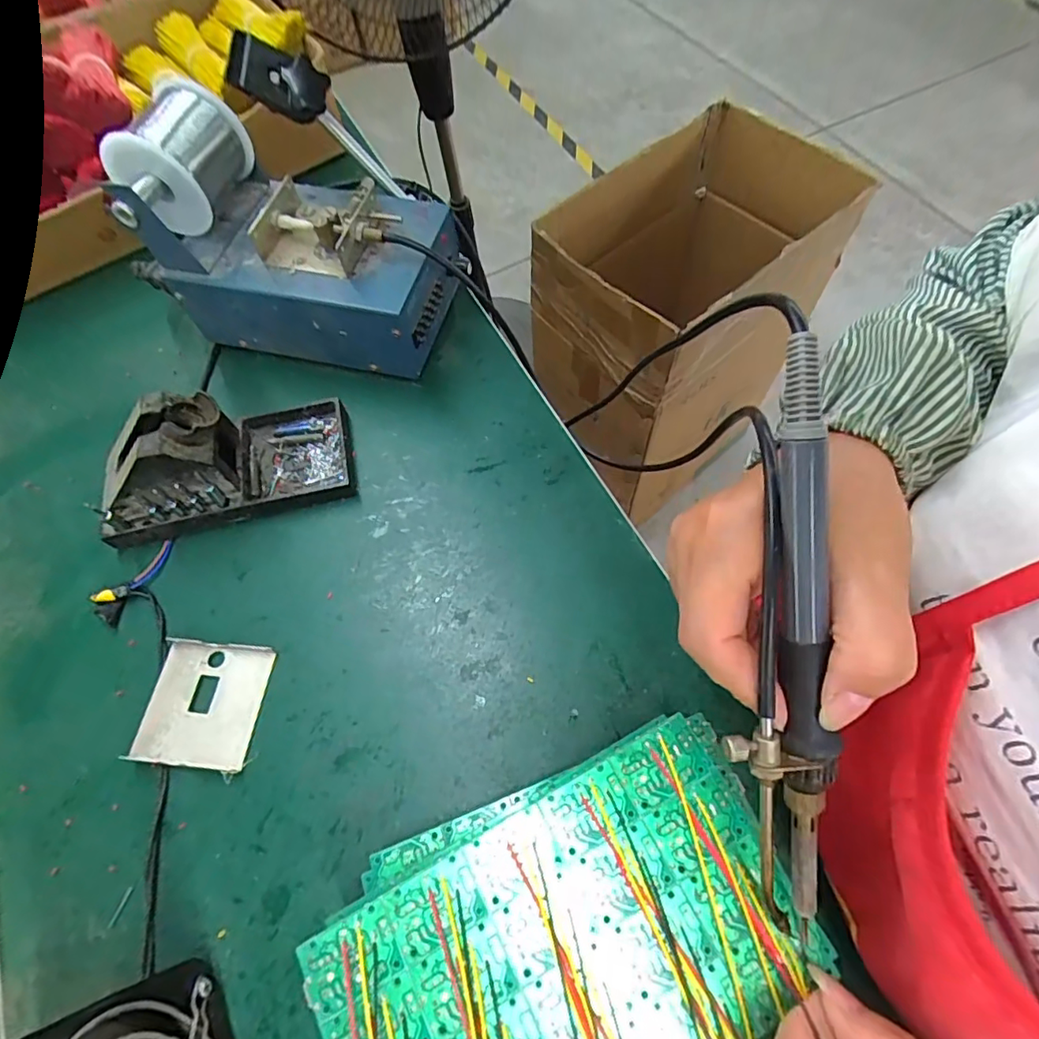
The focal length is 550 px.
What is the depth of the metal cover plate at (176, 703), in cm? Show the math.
Edges: (214, 643), (177, 767)
Actual size ≈ 7.6 cm
Size in the image = √((214 - 177)² + (767 - 643)²) = 129 px
Distance = focal length · actual size / size in the image = 550 · 7.6 / 129 = 32.4 cm
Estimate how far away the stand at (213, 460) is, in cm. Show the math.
Edges: (104, 480), (350, 428)
Actual size ≈ 16.5 cm
Size in the image = √((350 - 104)² + (480 - 428)²) = 251 px
Distance = focal length · actual size / size in the image = 550 · 16.5 / 251 = 36.2 cm
